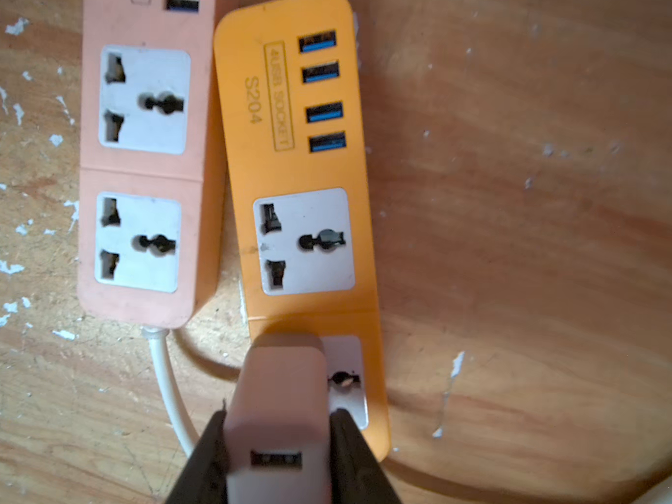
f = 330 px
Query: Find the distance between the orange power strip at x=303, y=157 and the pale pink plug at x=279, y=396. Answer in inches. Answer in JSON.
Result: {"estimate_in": 2.8}
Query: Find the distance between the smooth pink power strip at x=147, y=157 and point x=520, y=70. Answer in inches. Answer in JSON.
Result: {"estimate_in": 6.1}
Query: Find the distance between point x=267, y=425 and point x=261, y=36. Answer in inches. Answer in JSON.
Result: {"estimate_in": 4.4}
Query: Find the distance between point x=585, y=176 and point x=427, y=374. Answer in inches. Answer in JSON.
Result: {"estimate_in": 4.1}
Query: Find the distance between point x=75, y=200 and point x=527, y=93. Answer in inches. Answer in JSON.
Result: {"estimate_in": 8.2}
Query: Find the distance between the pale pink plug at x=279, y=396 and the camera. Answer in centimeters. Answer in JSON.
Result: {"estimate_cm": 8.1}
